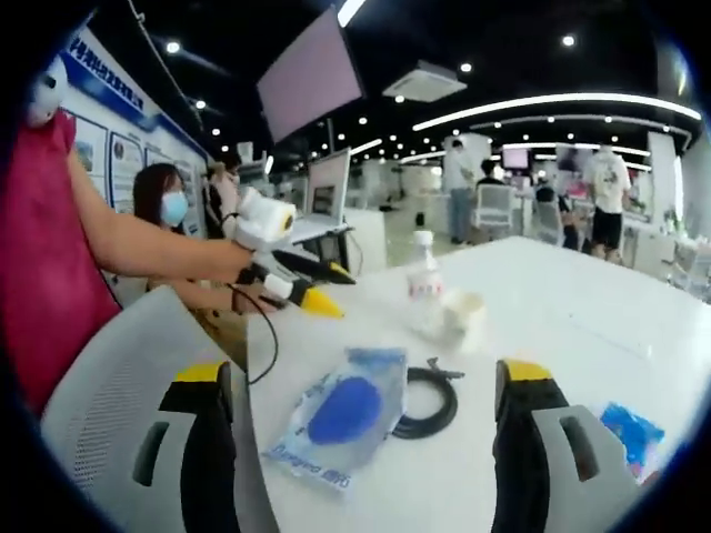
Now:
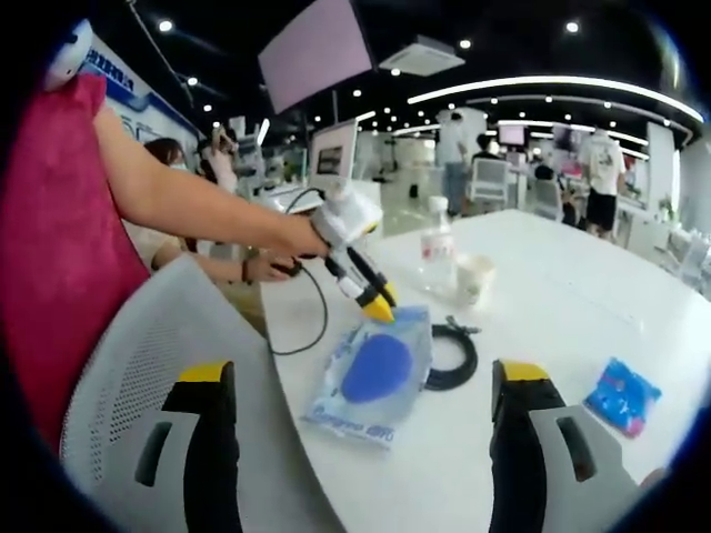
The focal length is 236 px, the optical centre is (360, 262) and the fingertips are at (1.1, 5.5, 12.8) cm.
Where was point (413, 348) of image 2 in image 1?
[386, 392]
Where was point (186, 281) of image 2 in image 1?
[163, 311]
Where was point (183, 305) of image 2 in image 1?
[159, 335]
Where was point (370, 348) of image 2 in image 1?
[342, 390]
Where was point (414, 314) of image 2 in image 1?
[392, 357]
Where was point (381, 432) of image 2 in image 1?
[336, 478]
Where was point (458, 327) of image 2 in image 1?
[438, 371]
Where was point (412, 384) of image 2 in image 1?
[378, 431]
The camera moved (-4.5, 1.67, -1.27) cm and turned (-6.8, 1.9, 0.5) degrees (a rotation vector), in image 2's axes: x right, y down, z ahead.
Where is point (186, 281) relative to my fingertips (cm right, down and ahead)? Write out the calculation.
In image 1: (163, 311)
Lens distortion: too large to triangulate
Estimated depth ≈ 22.2 cm
Right of the camera ≈ -20.5 cm
Down from the camera ≈ 2.3 cm
Offset = (right, down, depth) - fingertips = (-20.5, 2.3, 22.2) - (1.1, 5.5, 12.8) = (-21.6, -3.2, 9.4) cm
Between the fingers? no
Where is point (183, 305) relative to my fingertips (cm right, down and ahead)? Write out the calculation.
In image 1: (159, 335)
Lens distortion: too large to triangulate
Estimated depth ≈ 20.3 cm
Right of the camera ≈ -19.4 cm
Down from the camera ≈ 4.8 cm
Offset = (right, down, depth) - fingertips = (-19.4, 4.8, 20.3) - (1.1, 5.5, 12.8) = (-20.5, -0.7, 7.5) cm
Between the fingers? no
